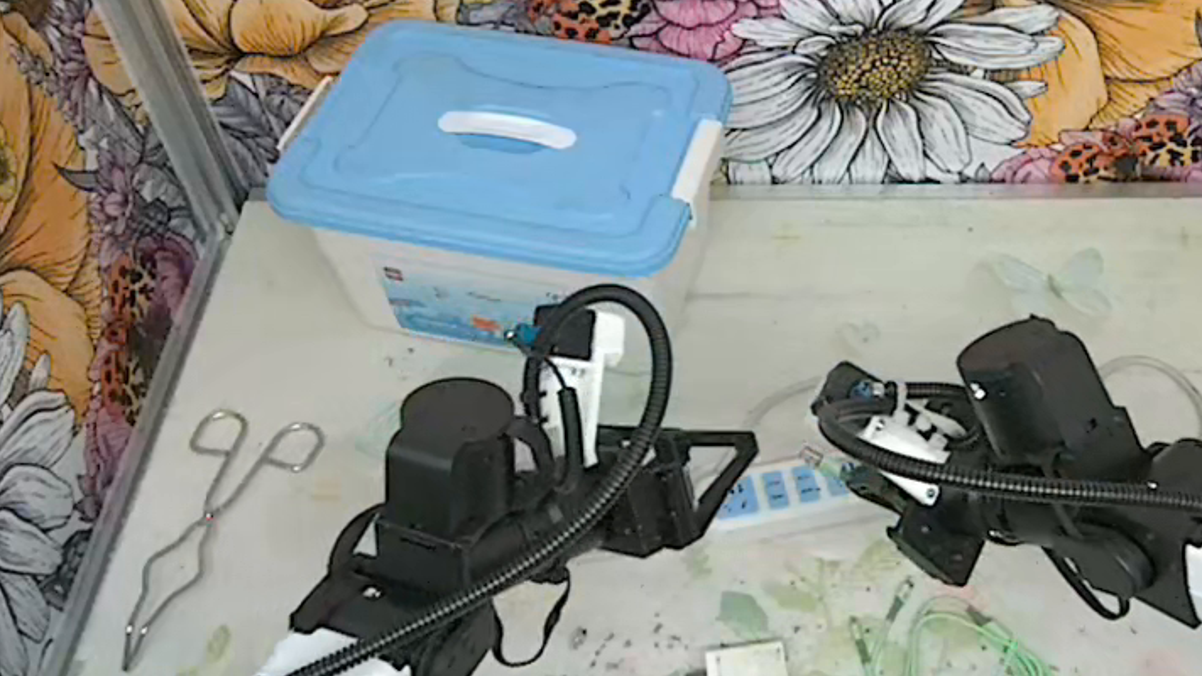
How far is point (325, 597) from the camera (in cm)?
62.6
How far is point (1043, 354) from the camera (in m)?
0.654
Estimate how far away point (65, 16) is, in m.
1.014
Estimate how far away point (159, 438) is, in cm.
106.6
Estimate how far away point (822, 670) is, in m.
0.933
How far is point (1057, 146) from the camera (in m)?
1.251
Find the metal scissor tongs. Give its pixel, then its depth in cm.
(222, 431), 106.6 cm
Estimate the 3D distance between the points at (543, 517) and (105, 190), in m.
0.609
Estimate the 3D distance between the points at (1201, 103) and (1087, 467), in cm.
66.2
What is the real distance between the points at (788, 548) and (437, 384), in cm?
39.9
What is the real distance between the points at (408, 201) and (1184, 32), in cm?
68.6
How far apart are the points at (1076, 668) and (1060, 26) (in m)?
0.555
